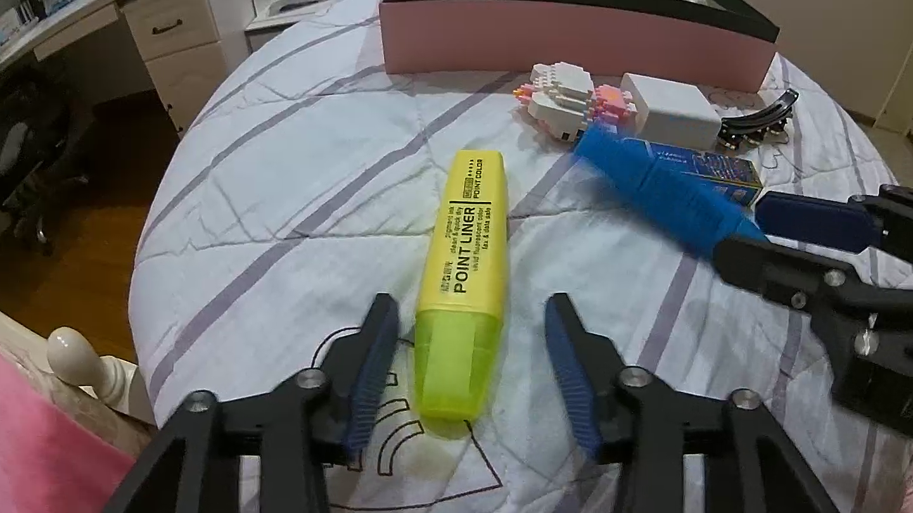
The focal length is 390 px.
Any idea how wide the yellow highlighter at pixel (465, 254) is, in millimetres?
The real width of the yellow highlighter at pixel (465, 254) is roughly 26 millimeters.
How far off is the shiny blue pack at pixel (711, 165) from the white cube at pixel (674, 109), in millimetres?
From the white cube at pixel (674, 109) to the shiny blue pack at pixel (711, 165) it is 40 millimeters.
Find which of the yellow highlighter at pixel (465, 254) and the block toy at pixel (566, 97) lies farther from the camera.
Ranking the yellow highlighter at pixel (465, 254) and the block toy at pixel (566, 97) by depth, the farther comes out as the block toy.
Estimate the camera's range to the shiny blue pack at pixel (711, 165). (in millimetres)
The estimated depth of the shiny blue pack at pixel (711, 165) from the camera is 147 millimeters.
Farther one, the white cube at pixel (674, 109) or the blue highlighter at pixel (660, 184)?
As for the white cube at pixel (674, 109) and the blue highlighter at pixel (660, 184), the farther away is the white cube.
